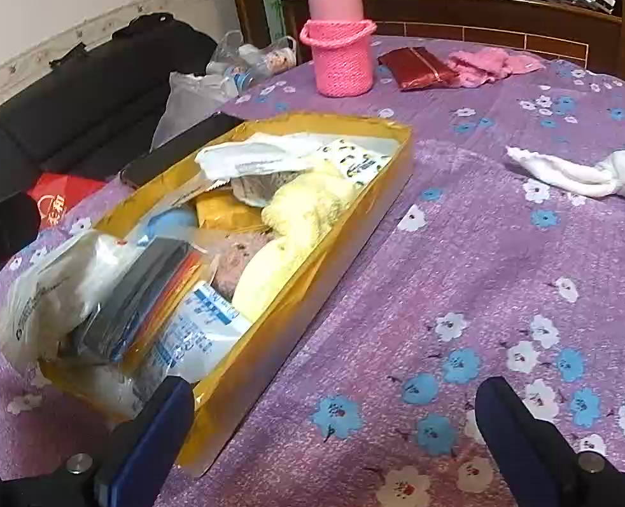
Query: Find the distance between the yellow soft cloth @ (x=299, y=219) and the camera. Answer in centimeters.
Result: 22.0 cm
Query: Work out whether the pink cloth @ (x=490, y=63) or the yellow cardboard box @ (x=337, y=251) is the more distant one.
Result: The pink cloth
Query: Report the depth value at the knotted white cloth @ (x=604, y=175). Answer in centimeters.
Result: 25.8 cm
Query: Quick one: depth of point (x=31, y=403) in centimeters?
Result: 19.4 cm
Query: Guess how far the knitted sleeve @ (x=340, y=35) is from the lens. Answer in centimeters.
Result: 43.2 cm
